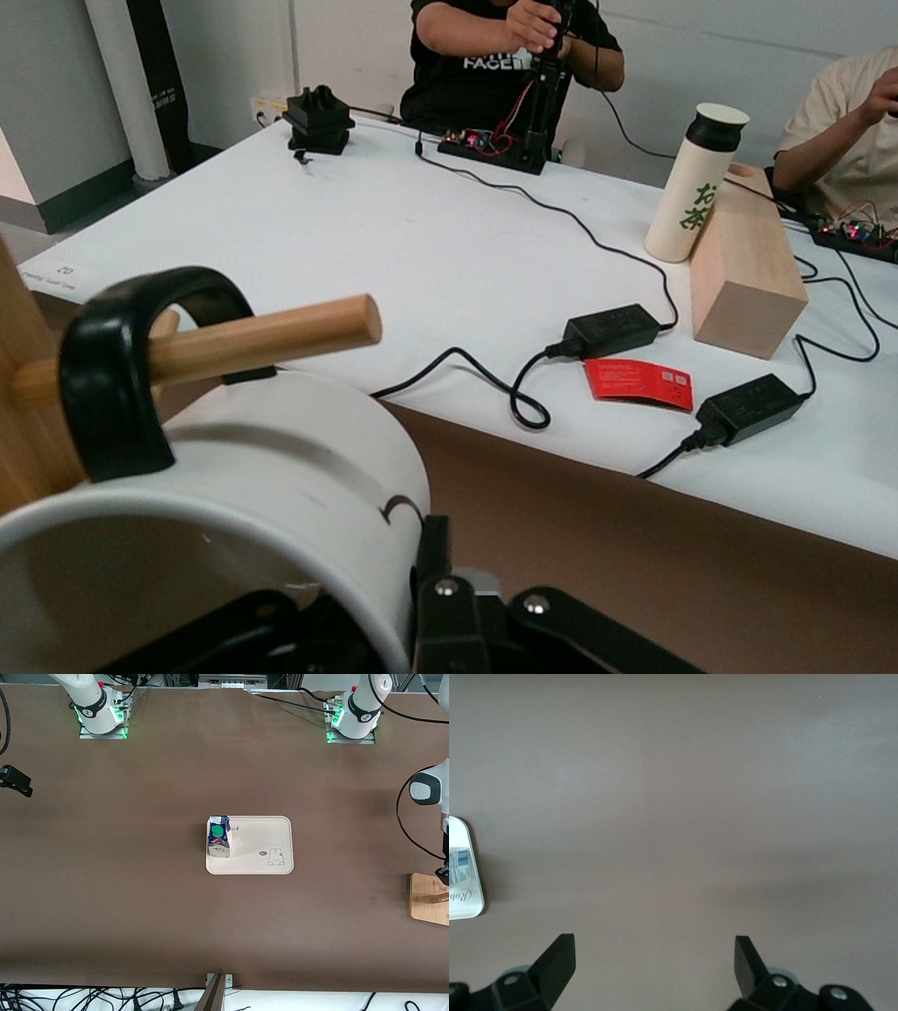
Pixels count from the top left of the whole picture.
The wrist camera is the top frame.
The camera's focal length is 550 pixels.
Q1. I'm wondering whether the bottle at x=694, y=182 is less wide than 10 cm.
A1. Yep.

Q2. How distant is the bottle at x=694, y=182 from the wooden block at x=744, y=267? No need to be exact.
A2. 16 cm.

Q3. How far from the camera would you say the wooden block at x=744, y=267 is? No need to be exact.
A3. 64 cm.

